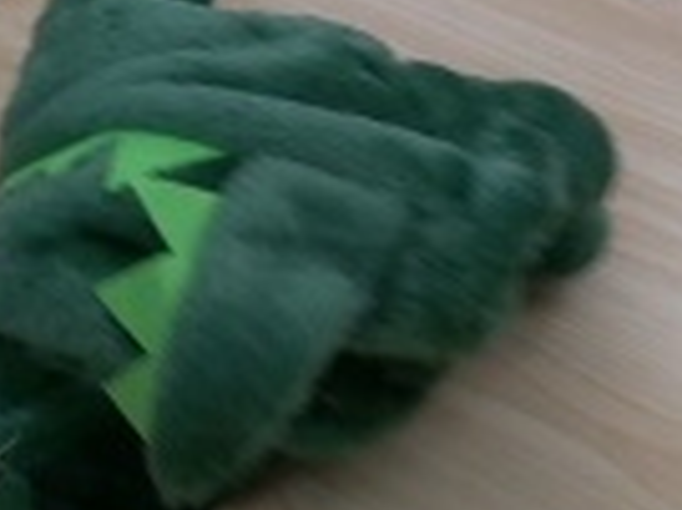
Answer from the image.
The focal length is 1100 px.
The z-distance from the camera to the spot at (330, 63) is 22 centimetres.
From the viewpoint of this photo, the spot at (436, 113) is 24 centimetres away.
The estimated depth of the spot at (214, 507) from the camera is 24 centimetres.
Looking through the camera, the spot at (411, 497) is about 24 centimetres away.
